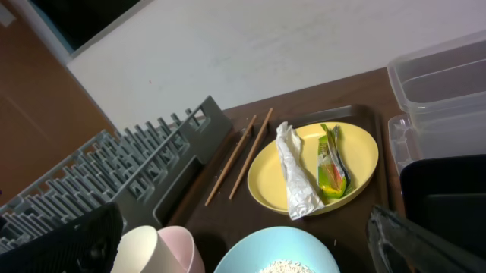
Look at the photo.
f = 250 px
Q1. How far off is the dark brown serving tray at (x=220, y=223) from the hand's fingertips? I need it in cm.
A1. 27.9 cm

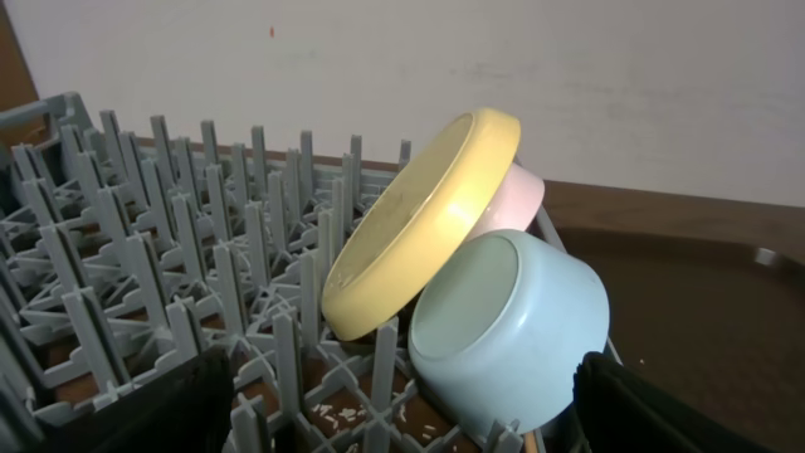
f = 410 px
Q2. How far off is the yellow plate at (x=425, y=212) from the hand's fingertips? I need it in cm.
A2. 11.0 cm

